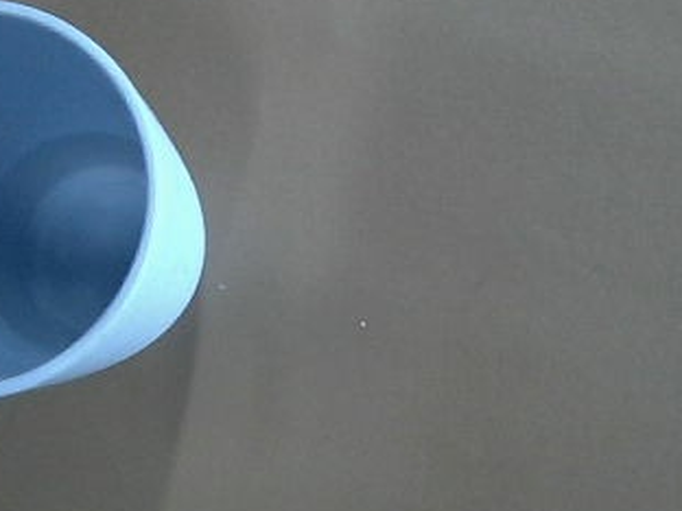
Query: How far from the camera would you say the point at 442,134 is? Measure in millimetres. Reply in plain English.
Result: In camera coordinates, the point at 442,134 has a depth of 298 mm.
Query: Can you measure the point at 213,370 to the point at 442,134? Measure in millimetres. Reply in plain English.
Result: The 3D distance between the point at 213,370 and the point at 442,134 comes to 97 mm.
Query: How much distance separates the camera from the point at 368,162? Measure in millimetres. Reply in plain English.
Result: Seen from the camera, the point at 368,162 lies at a depth of 298 mm.
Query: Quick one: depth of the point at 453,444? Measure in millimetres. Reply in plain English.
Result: The range from the camera to the point at 453,444 is 289 mm.
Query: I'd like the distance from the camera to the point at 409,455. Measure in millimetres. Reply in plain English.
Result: From the lens, the point at 409,455 is about 289 mm away.
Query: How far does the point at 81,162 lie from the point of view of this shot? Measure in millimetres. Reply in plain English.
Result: As far as I can tell, the point at 81,162 is 288 mm from the camera.
